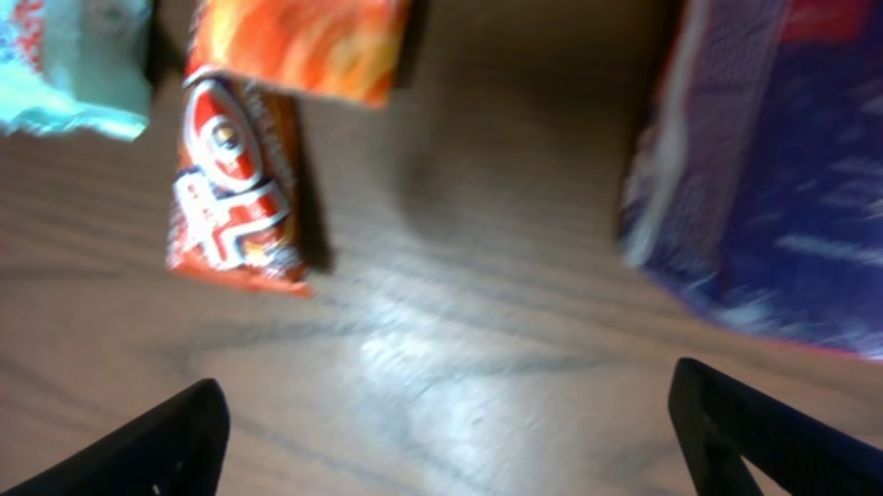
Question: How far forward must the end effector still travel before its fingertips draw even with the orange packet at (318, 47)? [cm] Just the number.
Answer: 5.9

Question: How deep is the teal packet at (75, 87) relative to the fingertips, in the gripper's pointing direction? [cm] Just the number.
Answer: 6.5

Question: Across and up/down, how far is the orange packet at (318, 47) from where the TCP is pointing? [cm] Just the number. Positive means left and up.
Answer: [+3.2, +7.0]

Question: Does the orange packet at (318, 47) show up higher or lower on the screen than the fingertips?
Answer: higher

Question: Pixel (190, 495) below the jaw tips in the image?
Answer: yes

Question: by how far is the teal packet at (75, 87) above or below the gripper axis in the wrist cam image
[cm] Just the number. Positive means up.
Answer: +5.9

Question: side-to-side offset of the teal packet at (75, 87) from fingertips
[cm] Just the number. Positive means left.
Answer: +10.7

